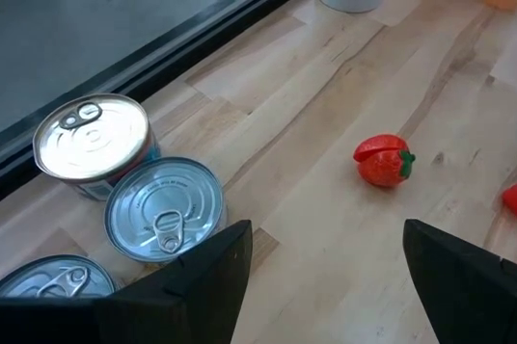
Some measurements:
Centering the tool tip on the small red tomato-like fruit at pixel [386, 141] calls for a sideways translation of 6.1 centimetres to the right.
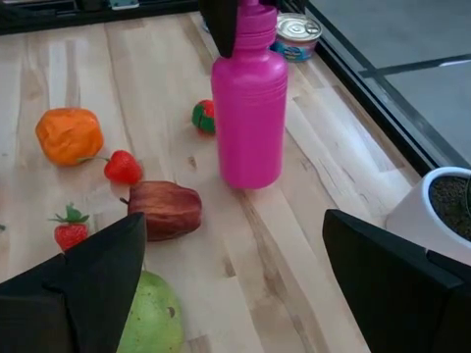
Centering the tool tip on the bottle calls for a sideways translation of 1.9 centimetres to the right.
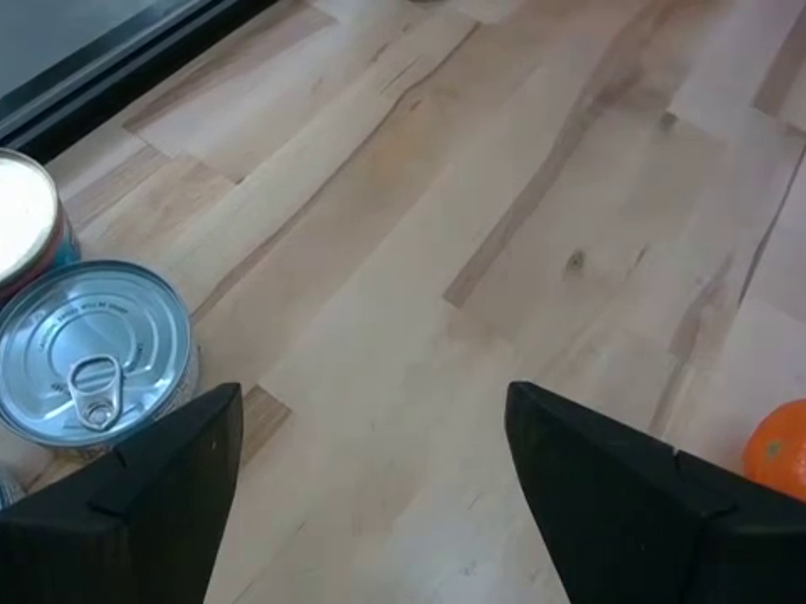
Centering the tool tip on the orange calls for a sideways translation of 17.6 centimetres to the right.
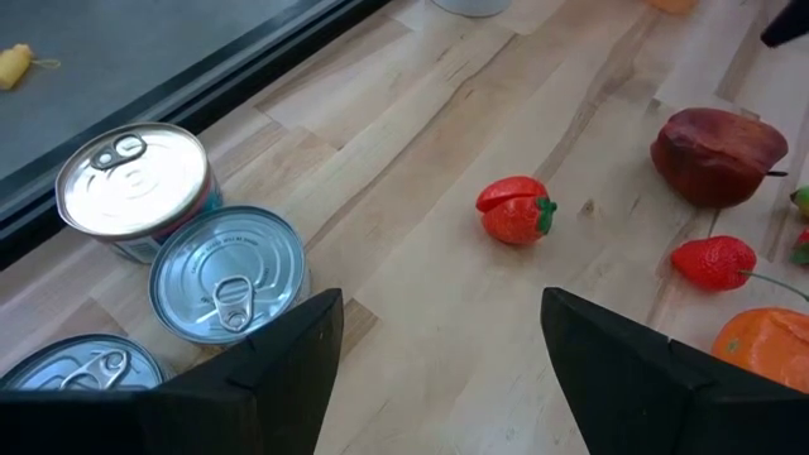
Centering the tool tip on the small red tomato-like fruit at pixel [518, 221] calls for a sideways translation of 5.9 centimetres to the right.
